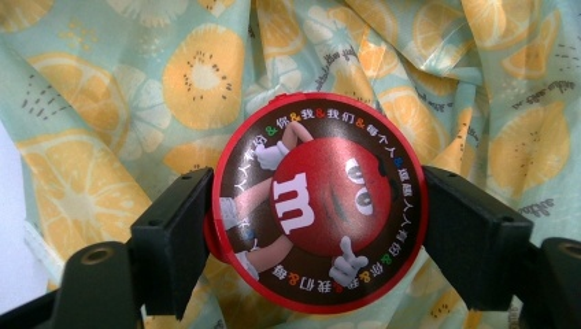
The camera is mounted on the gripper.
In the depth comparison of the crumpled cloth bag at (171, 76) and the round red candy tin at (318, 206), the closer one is the round red candy tin.
